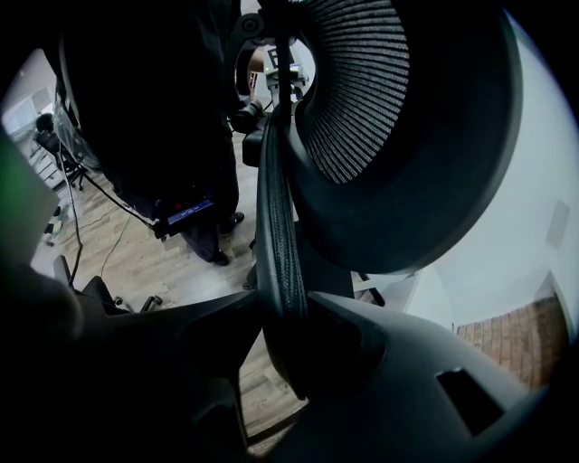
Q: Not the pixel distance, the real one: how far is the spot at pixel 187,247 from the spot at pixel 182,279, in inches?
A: 10.1 inches
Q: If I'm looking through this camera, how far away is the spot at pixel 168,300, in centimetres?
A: 71.2 centimetres
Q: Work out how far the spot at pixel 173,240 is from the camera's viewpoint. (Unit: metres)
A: 0.916 metres
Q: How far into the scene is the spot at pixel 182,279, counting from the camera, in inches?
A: 32.1 inches
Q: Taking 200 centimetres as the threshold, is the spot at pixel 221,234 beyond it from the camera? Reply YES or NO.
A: NO
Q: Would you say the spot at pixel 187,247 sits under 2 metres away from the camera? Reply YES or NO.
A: YES
